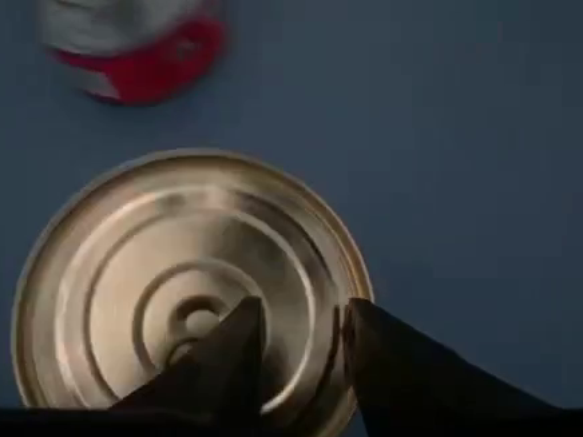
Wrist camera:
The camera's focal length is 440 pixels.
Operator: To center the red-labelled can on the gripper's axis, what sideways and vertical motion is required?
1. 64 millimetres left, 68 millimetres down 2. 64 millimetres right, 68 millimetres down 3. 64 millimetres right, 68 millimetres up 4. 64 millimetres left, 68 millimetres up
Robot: 4
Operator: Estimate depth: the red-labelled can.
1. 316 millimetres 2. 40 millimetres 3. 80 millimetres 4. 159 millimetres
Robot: 4
